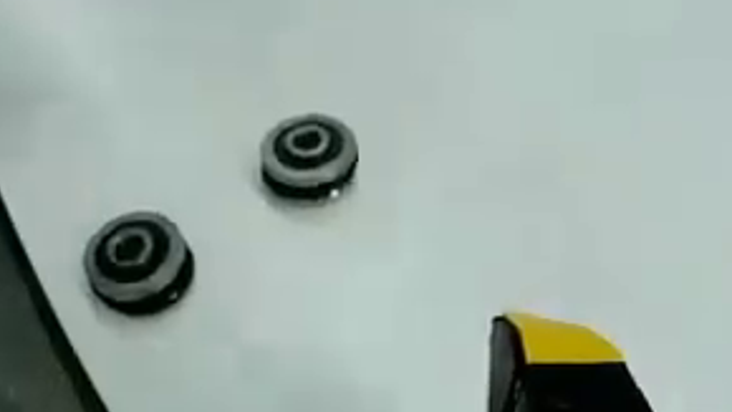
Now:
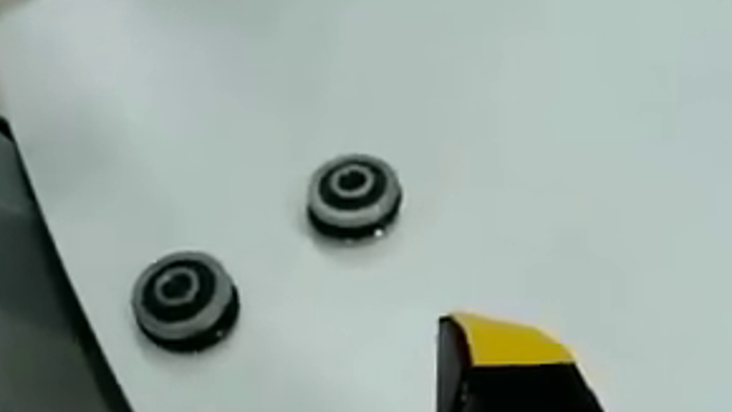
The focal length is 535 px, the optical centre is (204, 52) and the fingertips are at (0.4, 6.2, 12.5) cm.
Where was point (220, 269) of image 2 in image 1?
[174, 229]
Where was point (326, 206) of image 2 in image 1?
[281, 165]
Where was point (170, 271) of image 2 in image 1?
[122, 232]
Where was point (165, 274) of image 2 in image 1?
[117, 235]
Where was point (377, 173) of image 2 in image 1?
[333, 132]
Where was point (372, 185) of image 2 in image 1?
[327, 145]
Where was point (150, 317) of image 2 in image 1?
[102, 278]
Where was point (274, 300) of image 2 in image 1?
[229, 260]
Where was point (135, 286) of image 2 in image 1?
[86, 248]
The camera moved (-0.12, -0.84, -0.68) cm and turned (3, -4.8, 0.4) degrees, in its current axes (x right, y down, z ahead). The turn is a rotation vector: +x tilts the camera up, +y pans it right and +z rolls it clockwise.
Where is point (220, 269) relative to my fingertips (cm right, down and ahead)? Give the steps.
Same point in image 1: (174, 229)
Lens distortion: too large to triangulate
Depth ≈ 20.8 cm
Right of the camera ≈ 0.7 cm
Down from the camera ≈ 8.9 cm
Offset = (right, down, depth) - fingertips = (0.7, 8.9, 20.8) - (0.4, 6.2, 12.5) = (0.3, 2.7, 8.3) cm
Would closing now pinch that exact spot? no
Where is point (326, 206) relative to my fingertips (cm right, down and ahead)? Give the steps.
Same point in image 1: (281, 165)
Lens distortion: too large to triangulate
Depth ≈ 22.0 cm
Right of the camera ≈ 5.3 cm
Down from the camera ≈ 6.6 cm
Offset = (right, down, depth) - fingertips = (5.3, 6.6, 22.0) - (0.4, 6.2, 12.5) = (4.9, 0.4, 9.5) cm
Would closing now pinch that exact spot? no
